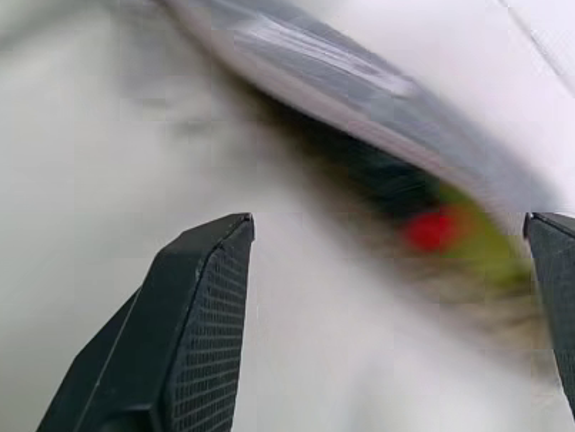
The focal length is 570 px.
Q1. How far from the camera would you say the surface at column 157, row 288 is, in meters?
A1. 0.072

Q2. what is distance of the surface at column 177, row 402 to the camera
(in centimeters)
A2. 6.4

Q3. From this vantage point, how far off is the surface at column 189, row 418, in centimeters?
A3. 6.7

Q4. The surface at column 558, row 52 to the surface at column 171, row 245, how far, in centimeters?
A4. 27.5

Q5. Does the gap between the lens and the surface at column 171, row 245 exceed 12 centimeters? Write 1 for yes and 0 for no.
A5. 0

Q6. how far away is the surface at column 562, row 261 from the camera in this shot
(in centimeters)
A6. 8.4

